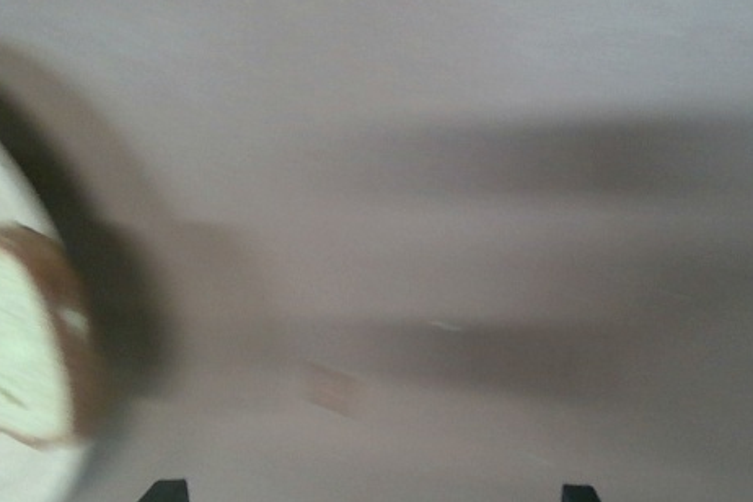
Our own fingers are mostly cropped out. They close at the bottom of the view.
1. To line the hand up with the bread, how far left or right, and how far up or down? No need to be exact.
left: 183 mm, then up: 35 mm
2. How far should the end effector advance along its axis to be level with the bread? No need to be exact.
134 mm
